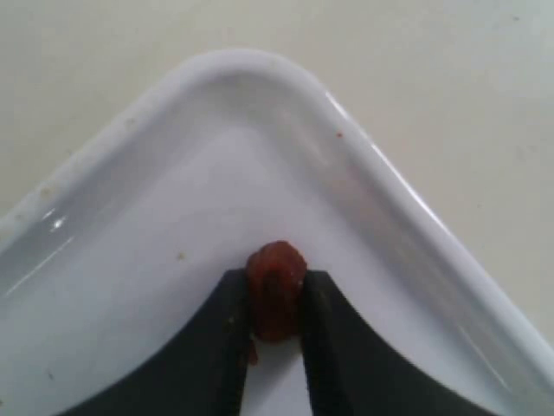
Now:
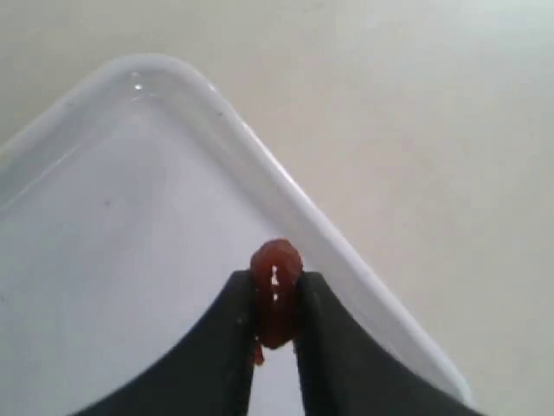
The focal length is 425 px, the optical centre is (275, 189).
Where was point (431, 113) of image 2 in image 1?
out of view
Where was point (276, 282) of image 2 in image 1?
moved
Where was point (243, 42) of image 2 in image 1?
[386, 61]
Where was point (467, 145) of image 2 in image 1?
out of view
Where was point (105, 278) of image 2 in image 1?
hidden
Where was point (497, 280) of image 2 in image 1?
out of view
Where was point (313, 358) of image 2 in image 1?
on the gripper
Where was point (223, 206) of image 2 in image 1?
hidden
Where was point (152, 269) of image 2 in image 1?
hidden
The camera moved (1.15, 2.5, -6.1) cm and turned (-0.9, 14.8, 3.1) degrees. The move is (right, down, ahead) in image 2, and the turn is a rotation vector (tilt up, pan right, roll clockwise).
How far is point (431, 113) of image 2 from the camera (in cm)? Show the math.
Same point in image 1: out of view, so can't triangulate
Depth ≈ 21.5 cm
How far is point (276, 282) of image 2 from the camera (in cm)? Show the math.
Same point in image 1: it moved, so can't triangulate
Depth ≈ 10.8 cm
